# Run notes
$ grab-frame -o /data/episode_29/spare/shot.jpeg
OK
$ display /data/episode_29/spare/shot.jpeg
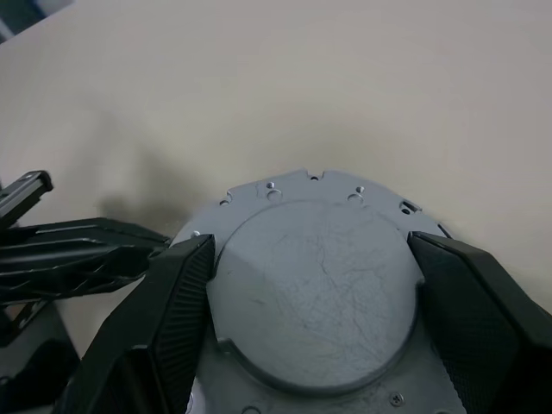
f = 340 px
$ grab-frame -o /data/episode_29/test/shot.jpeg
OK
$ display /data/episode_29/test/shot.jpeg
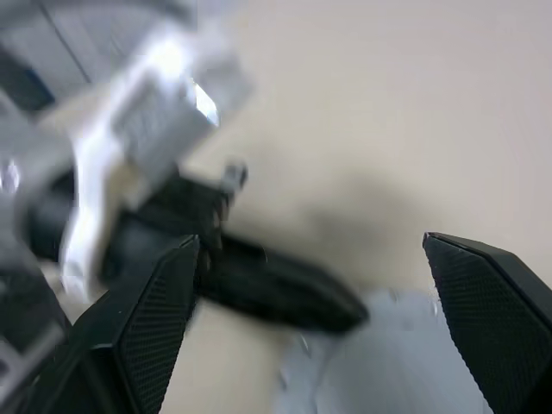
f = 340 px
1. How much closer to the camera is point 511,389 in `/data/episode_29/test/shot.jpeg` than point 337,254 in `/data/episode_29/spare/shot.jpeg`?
2.7 cm
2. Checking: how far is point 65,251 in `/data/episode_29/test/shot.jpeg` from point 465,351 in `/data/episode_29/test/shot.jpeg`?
approx. 13.5 cm
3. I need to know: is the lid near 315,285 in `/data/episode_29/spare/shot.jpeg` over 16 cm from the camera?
no
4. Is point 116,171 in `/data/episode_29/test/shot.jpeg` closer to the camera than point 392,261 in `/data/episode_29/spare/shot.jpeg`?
no
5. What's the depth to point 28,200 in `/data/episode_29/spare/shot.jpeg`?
approx. 14.8 cm
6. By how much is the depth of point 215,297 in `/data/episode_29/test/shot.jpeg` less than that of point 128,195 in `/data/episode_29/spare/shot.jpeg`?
5.5 cm
